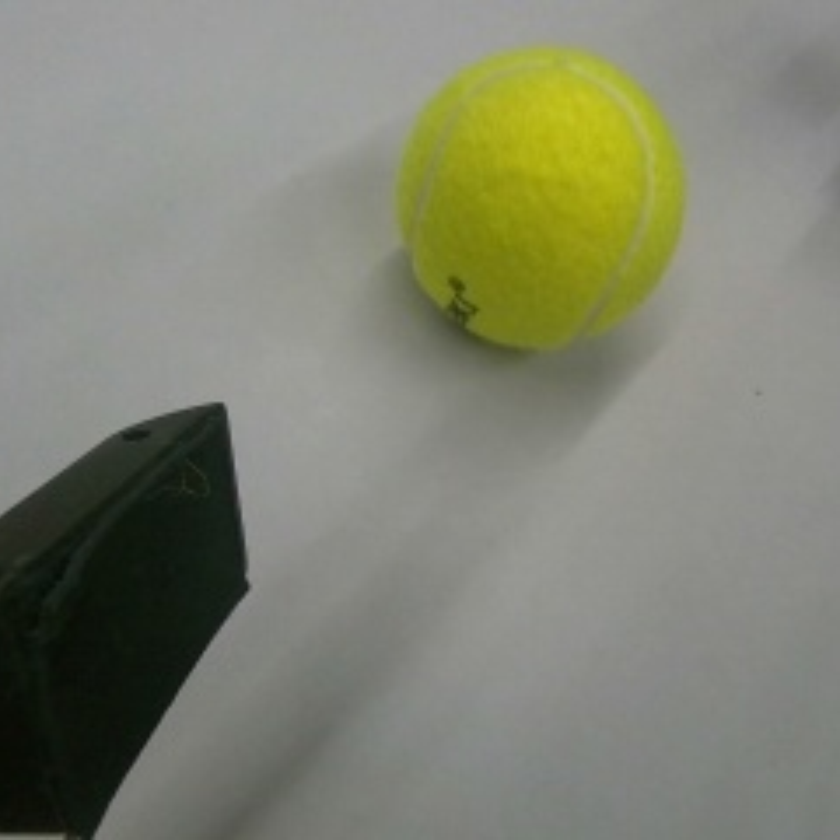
the tennis ball, width
Answer: 2.4 in, roughly.
What is the depth value of the tennis ball?
Answer: The camera is 5.7 in from the tennis ball.
